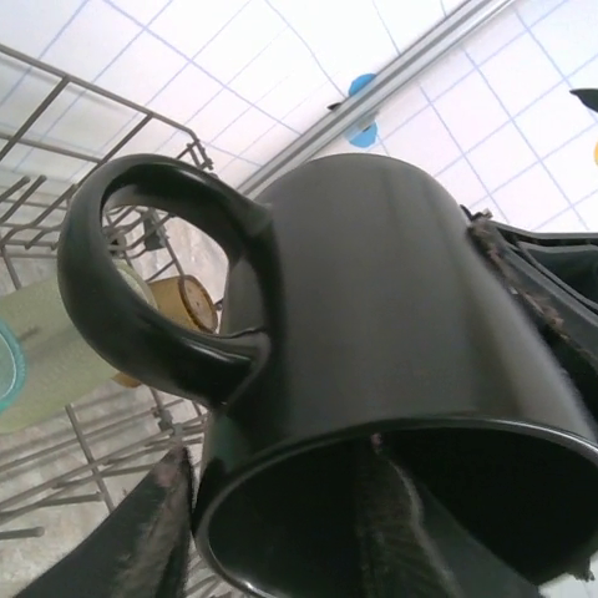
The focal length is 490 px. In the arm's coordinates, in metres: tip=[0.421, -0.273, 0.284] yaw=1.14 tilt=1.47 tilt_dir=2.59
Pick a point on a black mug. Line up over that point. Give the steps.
Black mug: at (369, 323)
Spot straight below the gripper: (218, 498)
Gap right in the picture ~ -0.010 m, ignoring height (the point only appears right of the landing spot because of the viewpoint)
Gap up in the picture ~ 0.011 m
Picture right, in the arm's axes = (cos(yaw), sin(yaw)) = (cos(1.14), sin(1.14)) = (0.418, 0.909)
Picture up, in the arm's axes = (-sin(yaw), cos(yaw)) = (-0.909, 0.418)
Move = gap right * picture right + gap up * picture up = -0.010 * (0.418, 0.909) + 0.011 * (-0.909, 0.418) = (-0.014, -0.004) m
Goal = tip + move = (0.421, -0.273) + (-0.014, -0.004) = (0.407, -0.277) m
Distance to move = sqrt((-0.014)**2 + (-0.004)**2) = 0.015 m
Lined up before the move (within 0.02 m)? 0.015 < 0.02, so yes
